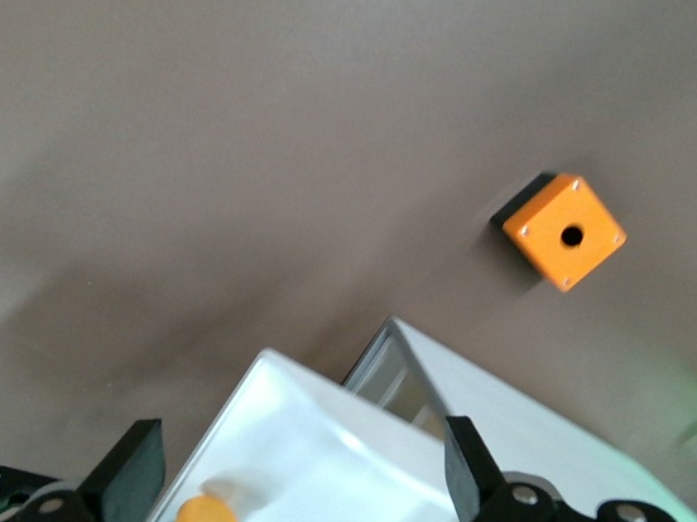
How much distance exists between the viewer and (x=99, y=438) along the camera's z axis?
0.512 meters

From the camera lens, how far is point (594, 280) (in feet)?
1.695

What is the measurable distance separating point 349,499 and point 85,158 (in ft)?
1.197

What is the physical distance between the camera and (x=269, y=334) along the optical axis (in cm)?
50.1

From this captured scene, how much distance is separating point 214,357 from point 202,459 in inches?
8.95

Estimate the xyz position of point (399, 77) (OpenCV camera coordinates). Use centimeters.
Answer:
(4.6, -16.7, 44.1)

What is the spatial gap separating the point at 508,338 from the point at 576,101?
0.246 m

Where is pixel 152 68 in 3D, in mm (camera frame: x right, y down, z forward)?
(-173, -169, 419)

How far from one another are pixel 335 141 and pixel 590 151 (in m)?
0.250

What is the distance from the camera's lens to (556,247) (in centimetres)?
43.6

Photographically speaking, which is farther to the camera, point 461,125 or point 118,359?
point 118,359

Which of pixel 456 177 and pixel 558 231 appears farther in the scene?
pixel 456 177

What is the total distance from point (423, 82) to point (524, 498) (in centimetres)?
40.3

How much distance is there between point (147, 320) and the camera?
0.482m

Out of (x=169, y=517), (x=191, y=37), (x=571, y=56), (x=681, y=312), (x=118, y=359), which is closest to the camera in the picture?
(x=169, y=517)

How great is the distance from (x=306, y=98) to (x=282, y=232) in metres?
0.127

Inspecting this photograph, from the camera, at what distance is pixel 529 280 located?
1.667 feet

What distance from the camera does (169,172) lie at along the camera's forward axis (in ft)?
1.462

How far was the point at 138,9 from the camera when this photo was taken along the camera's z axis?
405 mm

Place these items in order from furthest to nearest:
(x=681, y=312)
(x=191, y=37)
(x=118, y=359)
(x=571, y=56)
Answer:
(x=681, y=312) → (x=118, y=359) → (x=571, y=56) → (x=191, y=37)

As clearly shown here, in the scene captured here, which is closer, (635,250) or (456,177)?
(456,177)

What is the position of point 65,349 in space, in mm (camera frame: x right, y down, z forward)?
(-284, 89, 482)

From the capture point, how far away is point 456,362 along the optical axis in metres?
0.478
